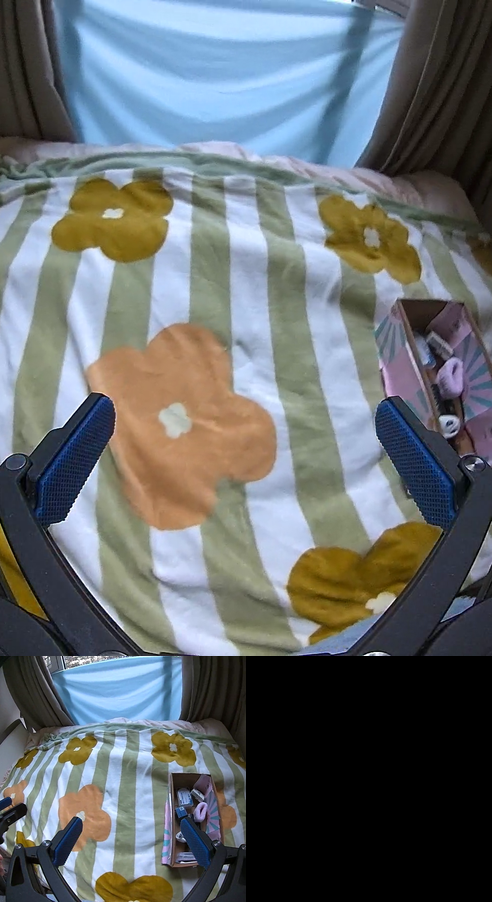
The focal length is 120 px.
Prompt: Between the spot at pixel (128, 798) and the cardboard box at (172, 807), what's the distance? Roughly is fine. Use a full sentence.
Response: The spot at pixel (128, 798) and the cardboard box at (172, 807) sit about 0.18 m from each other.

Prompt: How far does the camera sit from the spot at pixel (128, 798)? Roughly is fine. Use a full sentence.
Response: Along the camera's viewing axis, the spot at pixel (128, 798) is 0.43 m out.

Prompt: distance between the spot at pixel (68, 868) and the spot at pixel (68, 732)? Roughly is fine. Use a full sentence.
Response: The spot at pixel (68, 732) lies at a distance from the spot at pixel (68, 868) of about 0.90 m.

